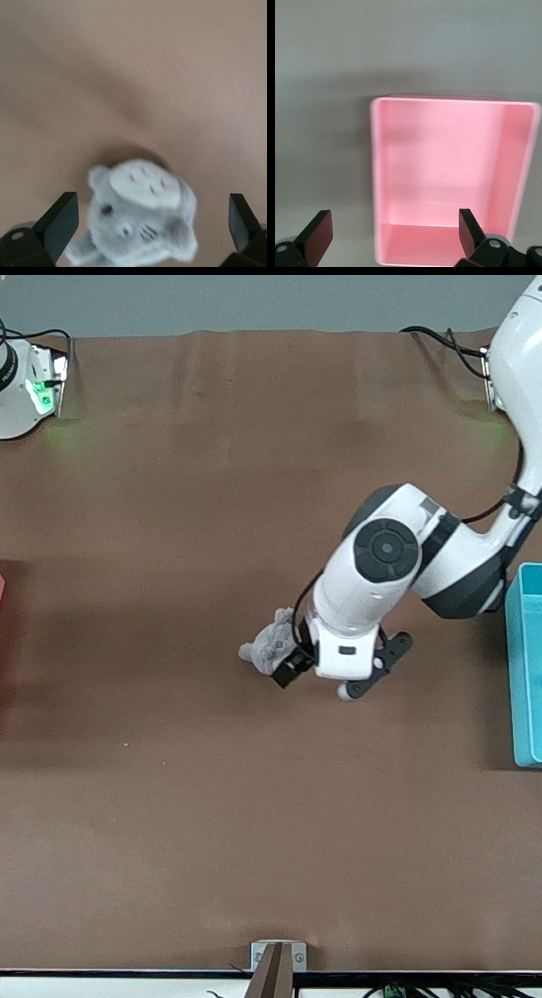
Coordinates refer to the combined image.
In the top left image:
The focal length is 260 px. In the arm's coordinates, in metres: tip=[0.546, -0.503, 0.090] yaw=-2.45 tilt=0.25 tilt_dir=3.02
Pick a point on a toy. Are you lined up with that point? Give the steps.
Toy: pixel (138, 214)
Where the gripper would land: (146, 171)
Gap right in the picture ~ -0.010 m
Gap up in the picture ~ -0.023 m
Picture right, in the arm's axes = (cos(yaw), sin(yaw)) = (cos(-2.45), sin(-2.45)) = (-0.770, -0.638)
Picture up, in the arm's axes = (-sin(yaw), cos(yaw)) = (0.638, -0.770)
Move = gap right * picture right + gap up * picture up = -0.010 * (-0.770, -0.638) + (-0.023) * (0.638, -0.770) = (-0.007, 0.024) m
Target = tip + move = (0.546, -0.503) + (-0.007, 0.024) = (0.539, -0.479) m
Length of the move = sqrt((-0.007)**2 + 0.024**2) = 0.025 m
Lined up (within 0.02 m)? 0.025 >= 0.02, so no
